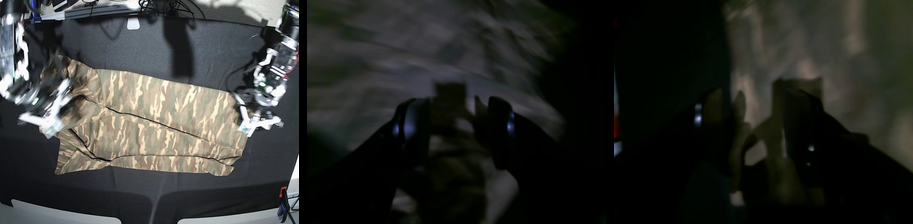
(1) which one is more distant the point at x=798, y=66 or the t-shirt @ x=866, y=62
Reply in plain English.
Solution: Comparing the point at x=798, y=66 with the t-shirt @ x=866, y=62, the object at greater depth is the point at x=798, y=66.
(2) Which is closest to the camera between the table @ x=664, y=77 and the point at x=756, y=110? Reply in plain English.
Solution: Comparing how far the table @ x=664, y=77 and the point at x=756, y=110 are from the camera, the nearer is the point at x=756, y=110.
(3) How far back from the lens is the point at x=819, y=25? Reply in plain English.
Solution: In this image, the depth of the point at x=819, y=25 is roughly 122mm.
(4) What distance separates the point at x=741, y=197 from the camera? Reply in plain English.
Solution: The point at x=741, y=197 sits 146mm from the camera.
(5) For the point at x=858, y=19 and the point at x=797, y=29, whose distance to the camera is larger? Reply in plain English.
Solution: For the point at x=858, y=19 versus the point at x=797, y=29, the deeper object is the point at x=797, y=29.
